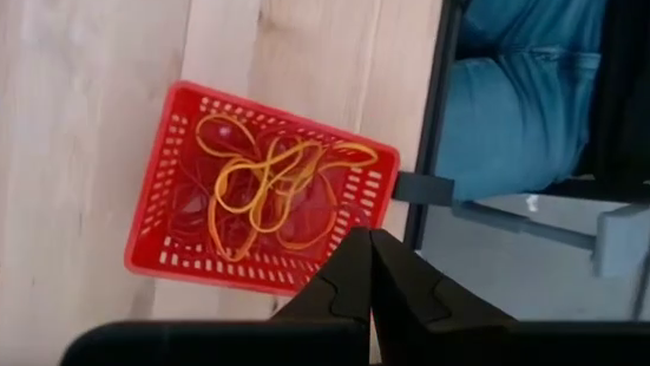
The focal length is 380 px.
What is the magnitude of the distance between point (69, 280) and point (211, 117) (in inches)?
5.71

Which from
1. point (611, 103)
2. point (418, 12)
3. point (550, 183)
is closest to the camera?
point (418, 12)

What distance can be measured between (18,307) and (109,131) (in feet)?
0.420

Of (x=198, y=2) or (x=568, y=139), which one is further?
(x=568, y=139)

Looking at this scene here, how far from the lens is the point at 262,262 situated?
0.276 meters

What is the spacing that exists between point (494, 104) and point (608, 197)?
28.8 centimetres

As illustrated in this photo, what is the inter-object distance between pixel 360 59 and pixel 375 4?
0.046 meters

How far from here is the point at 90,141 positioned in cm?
25.2

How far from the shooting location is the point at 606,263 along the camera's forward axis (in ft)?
1.795

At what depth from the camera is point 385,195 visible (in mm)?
262

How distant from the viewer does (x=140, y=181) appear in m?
0.264

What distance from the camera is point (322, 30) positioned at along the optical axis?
290 mm

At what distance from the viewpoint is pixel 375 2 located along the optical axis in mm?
301

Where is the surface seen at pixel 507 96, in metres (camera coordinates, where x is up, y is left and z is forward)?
(0.130, -0.275, 0.563)

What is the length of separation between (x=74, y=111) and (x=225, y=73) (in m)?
0.099

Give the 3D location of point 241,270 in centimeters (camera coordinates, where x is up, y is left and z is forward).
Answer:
(-5.8, 5.5, 25.3)

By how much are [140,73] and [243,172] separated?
9.4cm

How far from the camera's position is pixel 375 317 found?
8.9cm

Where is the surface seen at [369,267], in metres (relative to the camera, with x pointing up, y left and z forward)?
(-0.018, -0.009, 0.080)

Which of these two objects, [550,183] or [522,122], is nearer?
[522,122]

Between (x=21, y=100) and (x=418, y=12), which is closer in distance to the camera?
(x=21, y=100)

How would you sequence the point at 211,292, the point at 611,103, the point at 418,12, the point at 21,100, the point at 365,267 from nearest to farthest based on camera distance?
the point at 365,267 → the point at 21,100 → the point at 211,292 → the point at 418,12 → the point at 611,103

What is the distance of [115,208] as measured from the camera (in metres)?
0.261
